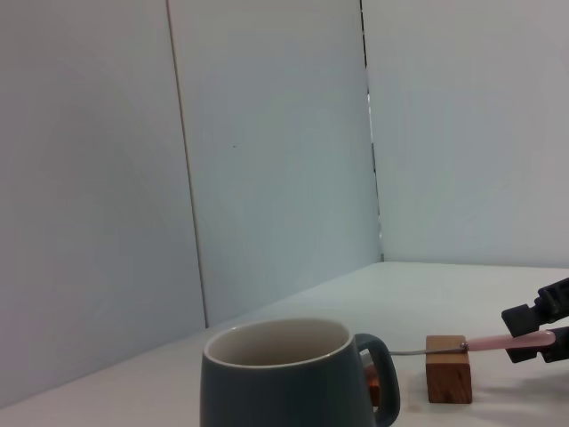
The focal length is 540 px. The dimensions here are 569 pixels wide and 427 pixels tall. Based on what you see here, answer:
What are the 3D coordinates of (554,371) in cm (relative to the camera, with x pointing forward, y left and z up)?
(40.8, -20.6, -11.6)

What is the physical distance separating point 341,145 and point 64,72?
0.438m

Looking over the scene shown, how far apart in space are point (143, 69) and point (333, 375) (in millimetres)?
411

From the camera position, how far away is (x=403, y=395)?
1.296 feet

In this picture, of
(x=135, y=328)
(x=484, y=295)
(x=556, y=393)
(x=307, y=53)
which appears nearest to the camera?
(x=556, y=393)

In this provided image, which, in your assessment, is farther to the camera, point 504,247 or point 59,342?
point 504,247

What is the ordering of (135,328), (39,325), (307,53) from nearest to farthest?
(39,325), (135,328), (307,53)

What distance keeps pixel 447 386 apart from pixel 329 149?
18.71 inches

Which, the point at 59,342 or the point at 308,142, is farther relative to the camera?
the point at 308,142

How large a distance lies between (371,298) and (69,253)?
0.365 meters

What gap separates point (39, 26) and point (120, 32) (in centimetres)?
8.0

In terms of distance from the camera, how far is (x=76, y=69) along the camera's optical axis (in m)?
0.496

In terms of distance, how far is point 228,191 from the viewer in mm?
642

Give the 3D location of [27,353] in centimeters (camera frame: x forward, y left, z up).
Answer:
(46.7, 21.5, -11.8)

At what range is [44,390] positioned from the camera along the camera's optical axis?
0.480 m

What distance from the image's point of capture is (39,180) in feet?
1.549

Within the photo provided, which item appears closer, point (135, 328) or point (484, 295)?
point (135, 328)

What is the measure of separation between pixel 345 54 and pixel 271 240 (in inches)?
12.58

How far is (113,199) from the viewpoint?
52.6 cm

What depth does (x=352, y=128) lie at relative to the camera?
0.840m

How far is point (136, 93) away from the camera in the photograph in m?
0.544

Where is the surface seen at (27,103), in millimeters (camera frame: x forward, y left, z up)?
(463, 213, 95)

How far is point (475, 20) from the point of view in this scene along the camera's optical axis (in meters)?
0.756
